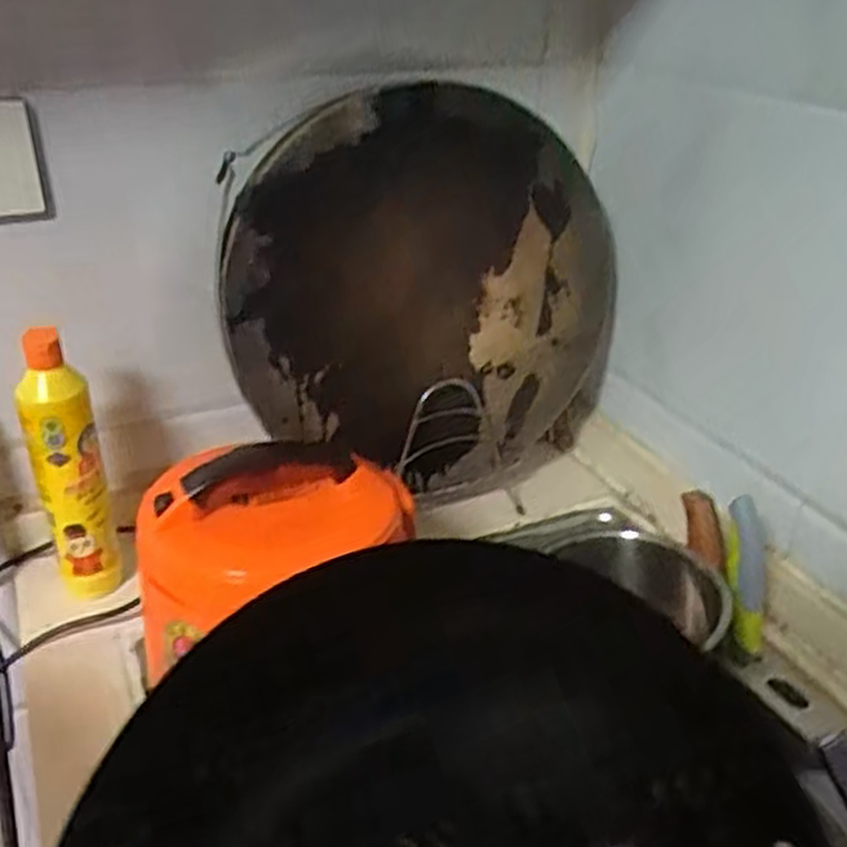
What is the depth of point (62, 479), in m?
0.715
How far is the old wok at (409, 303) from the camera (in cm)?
83.0
